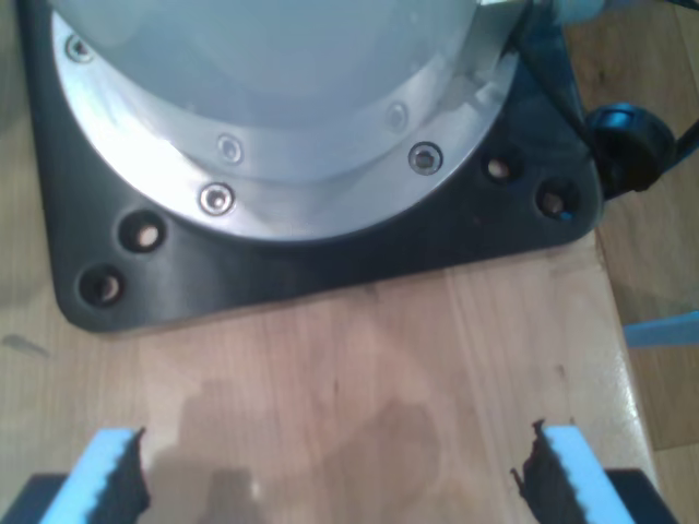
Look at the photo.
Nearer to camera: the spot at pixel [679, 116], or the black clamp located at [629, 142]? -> the black clamp located at [629, 142]
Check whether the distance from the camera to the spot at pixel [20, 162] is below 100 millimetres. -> no
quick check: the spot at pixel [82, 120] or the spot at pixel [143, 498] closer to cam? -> the spot at pixel [143, 498]
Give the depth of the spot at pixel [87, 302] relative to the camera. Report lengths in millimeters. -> 175 millimetres
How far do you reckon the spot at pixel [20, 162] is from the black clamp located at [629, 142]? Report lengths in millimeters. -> 165 millimetres
